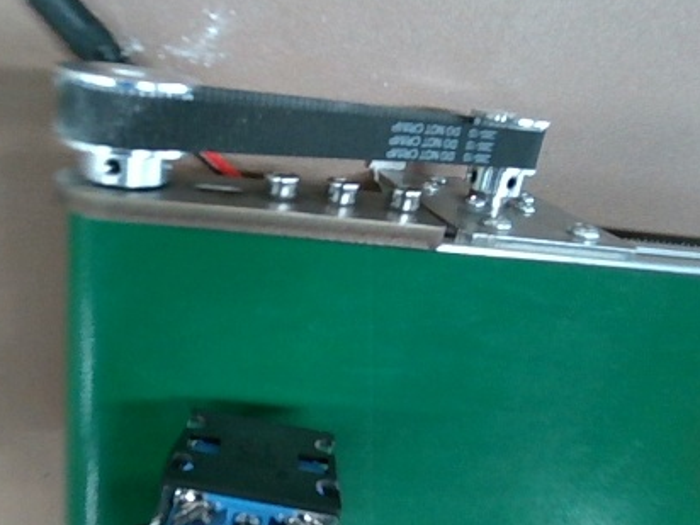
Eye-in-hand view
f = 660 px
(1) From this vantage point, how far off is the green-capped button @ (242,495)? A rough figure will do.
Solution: The green-capped button @ (242,495) appears at a camera distance of 12cm.
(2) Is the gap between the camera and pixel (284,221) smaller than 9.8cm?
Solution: No.
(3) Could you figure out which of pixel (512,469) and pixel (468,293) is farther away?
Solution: Depth comparison of pixel (512,469) and pixel (468,293): the farther is pixel (512,469).
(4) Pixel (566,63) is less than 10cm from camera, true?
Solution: No.
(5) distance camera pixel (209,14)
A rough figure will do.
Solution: Pixel (209,14) lies at roughly 18cm from the camera.
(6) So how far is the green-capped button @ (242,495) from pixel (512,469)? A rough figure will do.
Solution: The segment joining the green-capped button @ (242,495) and pixel (512,469) has a length of 9cm.
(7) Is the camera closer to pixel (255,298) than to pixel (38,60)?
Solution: Yes.
